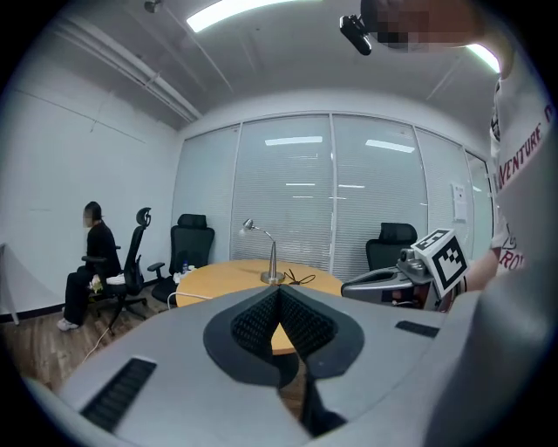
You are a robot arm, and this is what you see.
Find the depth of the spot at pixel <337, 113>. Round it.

About 118 centimeters

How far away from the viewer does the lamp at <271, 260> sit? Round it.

About 80 centimeters

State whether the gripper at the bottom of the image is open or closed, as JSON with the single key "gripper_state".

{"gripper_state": "open"}

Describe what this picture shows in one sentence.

A fisheye view past a gripper's dark jaws shows a room with a round wooden table holding a desk lamp, black office chairs, a seated person in dark clothes on the left, and another person close by on the right near a device with a black-and-white square marker.

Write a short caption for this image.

Gripper's-eye view of an office room

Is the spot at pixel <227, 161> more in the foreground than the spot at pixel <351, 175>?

No

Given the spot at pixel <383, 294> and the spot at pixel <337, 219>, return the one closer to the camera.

The spot at pixel <383, 294>

